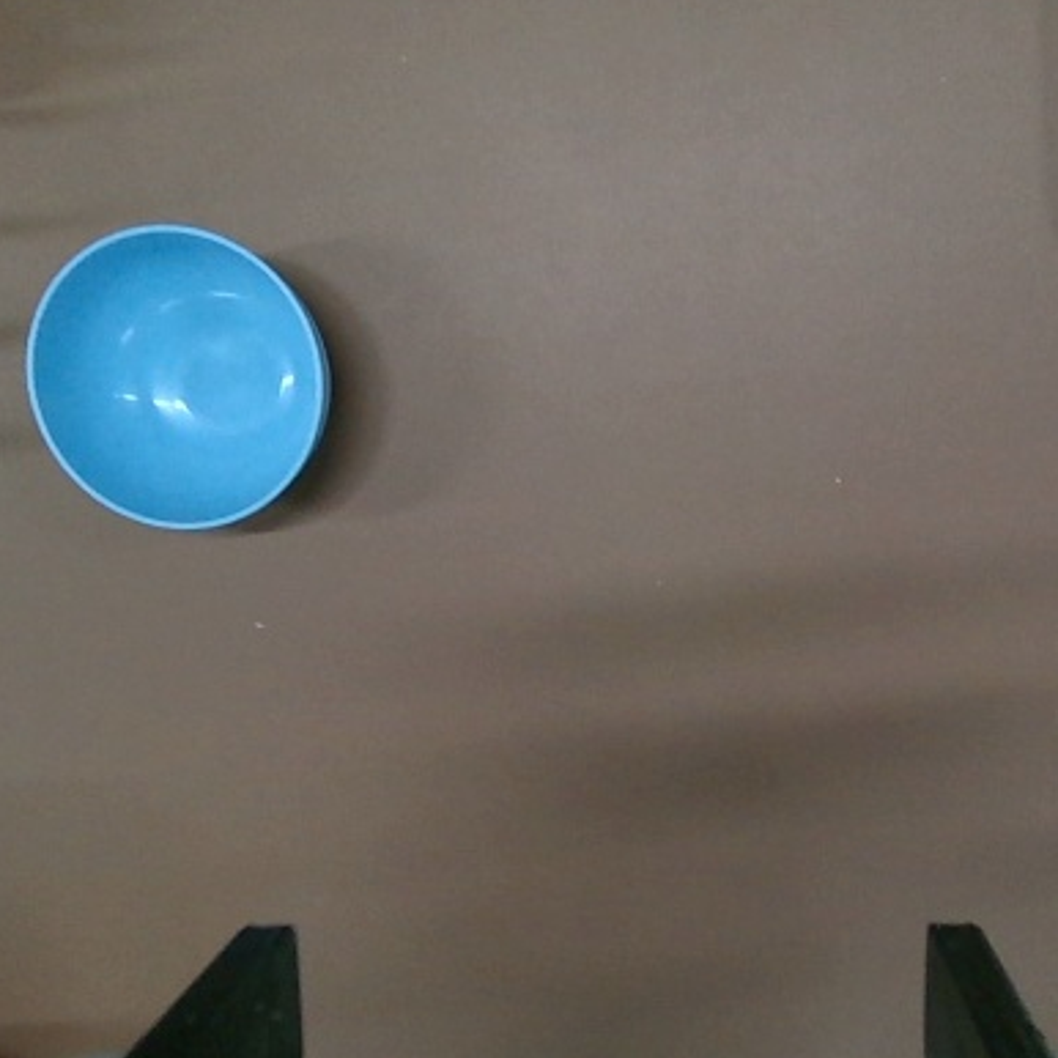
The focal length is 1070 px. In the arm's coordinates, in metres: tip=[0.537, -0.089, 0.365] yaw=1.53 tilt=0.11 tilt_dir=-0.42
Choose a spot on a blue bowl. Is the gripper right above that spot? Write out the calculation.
Blue bowl: pixel (176, 363)
Spot straight below the gripper: (694, 528)
Gap right in the picture: about -0.249 m
Gap up in the picture: about 0.085 m
Picture right, in the arm's axes = (cos(yaw), sin(yaw)) = (cos(1.53), sin(1.53)) = (0.041, 0.999)
Picture up, in the arm's axes = (-sin(yaw), cos(yaw)) = (-0.999, 0.041)
Move = gap right * picture right + gap up * picture up = -0.249 * (0.041, 0.999) + 0.085 * (-0.999, 0.041) = (-0.095, -0.245) m
Target = tip + move = (0.537, -0.089) + (-0.095, -0.245) = (0.442, -0.334) m
Distance to move = sqrt((-0.095)^2 + (-0.245)^2) = 0.263 m
Lined up (within 0.02 m)? 0.263 >= 0.02, so no
